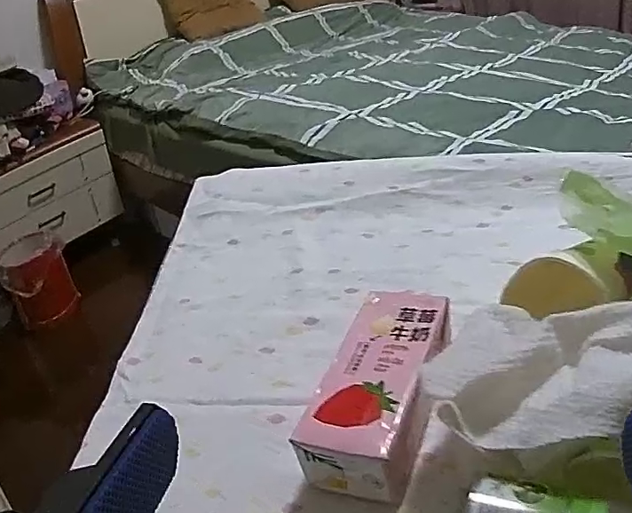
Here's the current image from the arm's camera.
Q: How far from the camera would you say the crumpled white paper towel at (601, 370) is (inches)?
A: 7.8 in
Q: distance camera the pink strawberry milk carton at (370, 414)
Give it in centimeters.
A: 24.3 cm
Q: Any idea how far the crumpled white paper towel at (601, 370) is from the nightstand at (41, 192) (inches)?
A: 73.9 in
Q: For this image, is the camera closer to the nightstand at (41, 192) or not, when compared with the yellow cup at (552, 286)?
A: nope
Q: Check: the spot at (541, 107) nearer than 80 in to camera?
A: yep
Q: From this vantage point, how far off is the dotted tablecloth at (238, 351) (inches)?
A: 14.0 in
